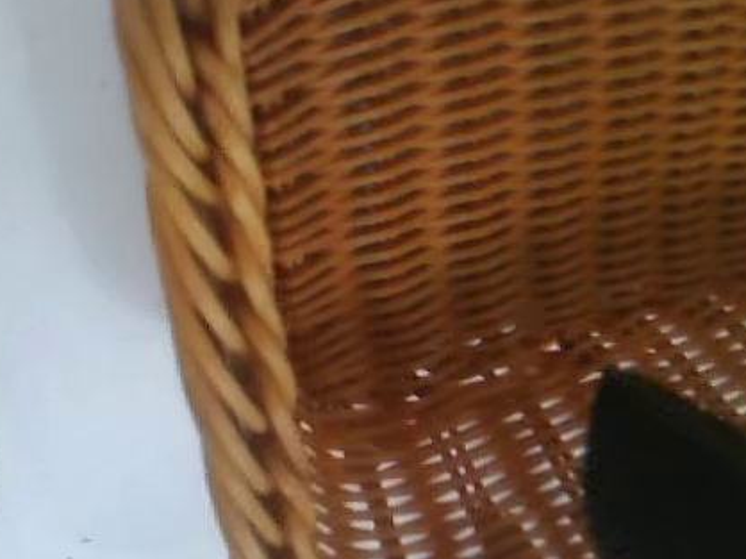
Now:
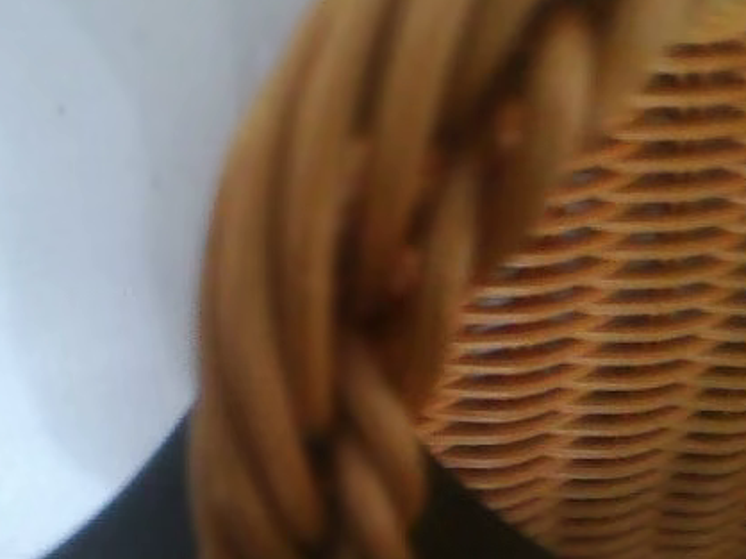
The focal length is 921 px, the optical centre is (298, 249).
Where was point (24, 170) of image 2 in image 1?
[2, 84]
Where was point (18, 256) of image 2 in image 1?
[4, 151]
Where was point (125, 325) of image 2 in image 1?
[89, 202]
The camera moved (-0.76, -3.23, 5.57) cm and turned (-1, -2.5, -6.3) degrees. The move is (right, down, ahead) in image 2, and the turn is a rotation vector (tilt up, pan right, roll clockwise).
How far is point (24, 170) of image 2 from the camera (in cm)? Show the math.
In image 1: (2, 84)
Lens distortion: small
Without the rotation = (2, 84) rotated by (1, 2.5, 6.3) degrees = (65, 40)
Disparity in y = 40 - 170 = -130 px
Pixels from centre = 40 - 249 = -209 px
Depth = (focal length * move down - pixels from centre * move ahead) / disparity = (921 * (-3.23) - (-209) * 5.57) / (-130) = (-2974.83 - (-1164.13)) / (-130) = -1810.7 / (-130) = 13.9 cm
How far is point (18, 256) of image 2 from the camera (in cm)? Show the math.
In image 1: (4, 151)
Lens distortion: small
Without the rotation = (4, 151) rotated by (1, 2.5, 6.3) degrees = (60, 107)
Disparity in y = 107 - 256 = -149 px
Pixels from centre = 107 - 249 = -142 px
Depth = (focal length * move down - pixels from centre * move ahead) / disparity = (921 * (-3.23) - (-142) * 5.57) / (-149) = (-2974.83 - (-790.94)) / (-149) = -2183.89 / (-149) = 14.7 cm
